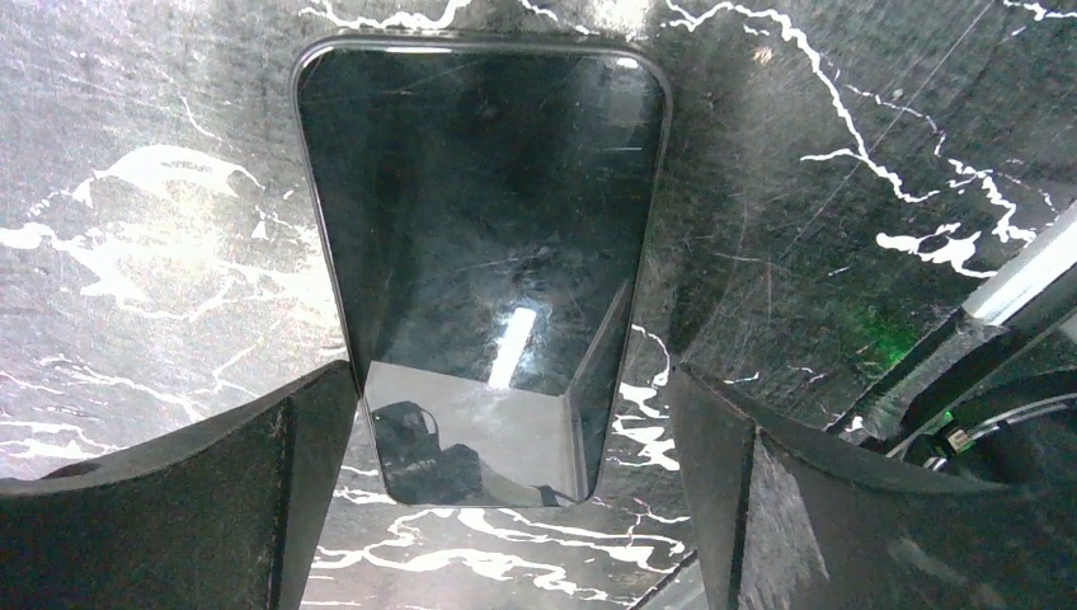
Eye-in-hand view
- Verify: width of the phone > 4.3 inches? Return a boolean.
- False
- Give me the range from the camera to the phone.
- 4.3 inches.
